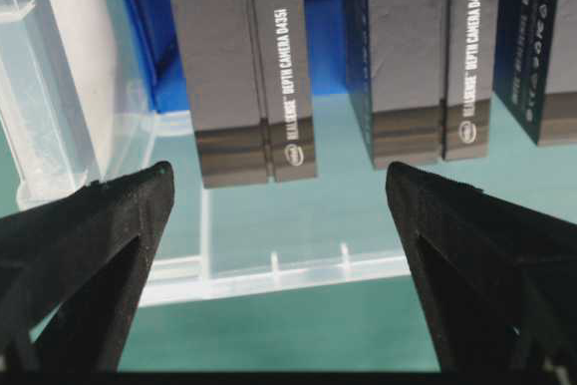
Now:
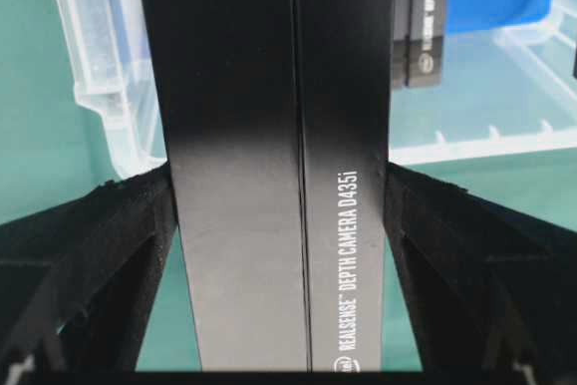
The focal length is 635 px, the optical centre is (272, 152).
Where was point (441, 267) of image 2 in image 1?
on the gripper
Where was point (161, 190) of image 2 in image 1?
on the gripper
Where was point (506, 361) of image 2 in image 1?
on the gripper
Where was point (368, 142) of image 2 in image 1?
moved
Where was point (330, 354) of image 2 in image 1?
out of view
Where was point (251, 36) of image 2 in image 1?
out of view
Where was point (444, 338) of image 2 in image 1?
on the gripper
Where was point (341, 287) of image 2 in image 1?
out of view
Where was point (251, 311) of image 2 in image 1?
out of view
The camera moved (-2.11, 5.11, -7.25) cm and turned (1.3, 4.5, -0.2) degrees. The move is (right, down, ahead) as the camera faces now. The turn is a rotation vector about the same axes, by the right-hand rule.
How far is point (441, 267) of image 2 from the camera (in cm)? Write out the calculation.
Same point in image 1: it moves with the camera, so can't triangulate
Depth ~ 11.8 cm
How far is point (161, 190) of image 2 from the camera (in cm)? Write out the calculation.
Same point in image 1: it moves with the camera, so can't triangulate
Depth ~ 14.4 cm
